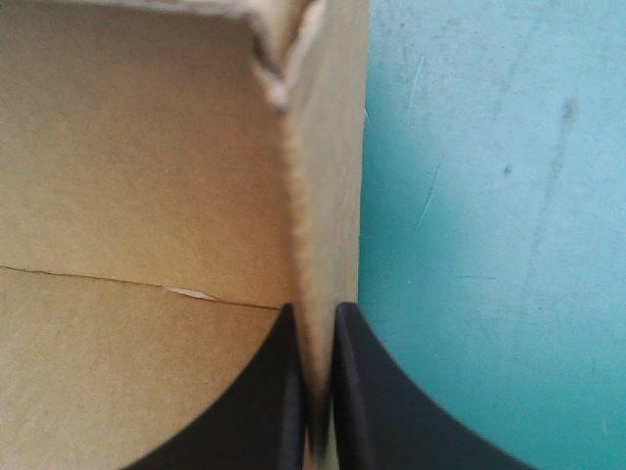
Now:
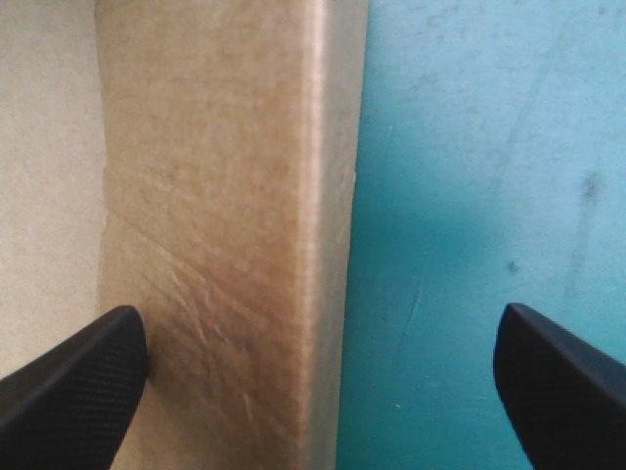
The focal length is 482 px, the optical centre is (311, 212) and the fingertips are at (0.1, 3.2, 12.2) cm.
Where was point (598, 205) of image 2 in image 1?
[573, 124]
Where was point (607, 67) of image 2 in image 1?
[585, 20]
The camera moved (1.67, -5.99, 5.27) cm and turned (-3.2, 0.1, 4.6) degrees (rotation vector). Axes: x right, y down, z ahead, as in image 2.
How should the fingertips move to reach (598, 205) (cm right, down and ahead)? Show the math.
In image 1: (573, 124)
Lens distortion: small
With the camera's turn undone = (573, 124) rotated by (3.2, -0.1, -4.6) degrees = (566, 75)
Disparity in y = 75 − 205 = -130 px
Pixels from centre = 75 − 212 = -137 px
Depth = (focal length × move down − pixels from centre × move ahead) / disparity = (482 × (-5.99) − (-137) × 5.27) / (-130) = (-2887.18 − (-721.99)) / (-130) = -2165.19 / (-130) = 16.7 cm
Right of the camera = (x − centre x) × depth / focal length = (598 − 311) × 16.7 / 482 = 9.9 cm
Down from the camera = (y − centre y) × depth / focal length = (205 − 212) × 16.7 / 482 = -0.2 cm
From the fingertips = (right, down, depth) − fingertips = (9.9, -0.2, 16.7) − (0.1, 3.2, 12.2) = (9.8, -3.4, 4.5) cm
Between the fingers? no
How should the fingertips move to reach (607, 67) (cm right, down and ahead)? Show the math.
In image 1: (585, 20)
Lens distortion: small
With the camera's turn undone = (585, 20) rotated by (3.2, -0.1, -4.6) degrees = (573, -34)
Disparity in y = -34 − 67 = -101 px
Pixels from centre = -34 − 212 = -246 px
Depth = (focal length × move down − pixels from centre × move ahead) / disparity = (482 × (-5.99) − (-246) × 5.27) / (-101) = (-2887.18 − (-1296.42)) / (-101) = -1590.76 / (-101) = 15.8 cm
Right of the camera = (x − centre x) × depth / focal length = (607 − 311) × 15.8 / 482 = 9.7 cm
Down from the camera = (y − centre y) × depth / focal length = (67 − 212) × 15.8 / 482 = -4.8 cm
From the fingertips = (right, down, depth) − fingertips = (9.7, -4.8, 15.8) − (0.1, 3.2, 12.2) = (9.6, -8.0, 3.6) cm
Between the fingers? no
